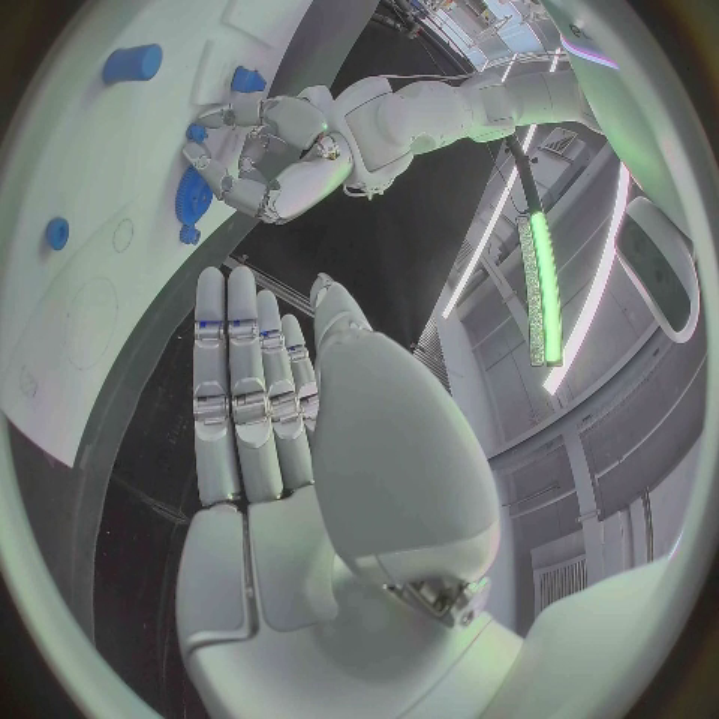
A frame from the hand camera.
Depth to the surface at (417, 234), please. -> 94.0 centimeters or so.
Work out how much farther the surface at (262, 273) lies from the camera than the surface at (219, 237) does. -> Close to 82.0 centimeters.
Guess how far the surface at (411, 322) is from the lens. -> 117.6 centimeters.
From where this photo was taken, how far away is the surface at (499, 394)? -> About 214.1 centimeters.
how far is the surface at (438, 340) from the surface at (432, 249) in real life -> The distance is about 110.9 centimeters.
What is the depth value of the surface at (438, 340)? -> I'd say 193.9 centimeters.
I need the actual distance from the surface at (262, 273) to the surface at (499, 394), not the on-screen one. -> Straight line: 273.5 centimeters.
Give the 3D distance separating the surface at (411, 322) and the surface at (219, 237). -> The distance is about 106.8 centimeters.
